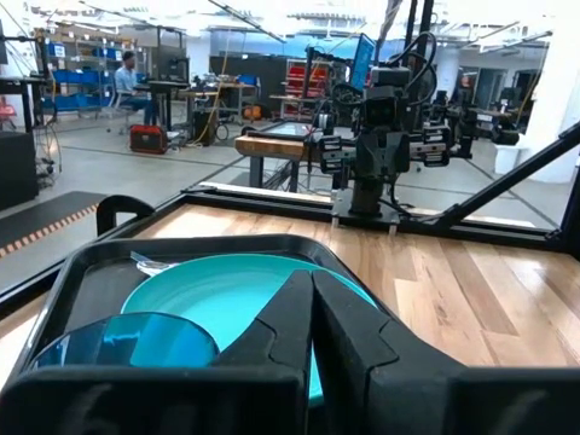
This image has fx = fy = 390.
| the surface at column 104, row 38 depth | 5.0 m |
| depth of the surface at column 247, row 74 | 5.1 m |
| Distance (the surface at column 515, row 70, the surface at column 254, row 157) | 4.1 m |
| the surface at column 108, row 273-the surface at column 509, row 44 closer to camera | the surface at column 108, row 273 |
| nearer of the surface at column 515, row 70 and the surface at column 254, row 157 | the surface at column 254, row 157 |
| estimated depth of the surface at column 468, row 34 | 4.6 m |
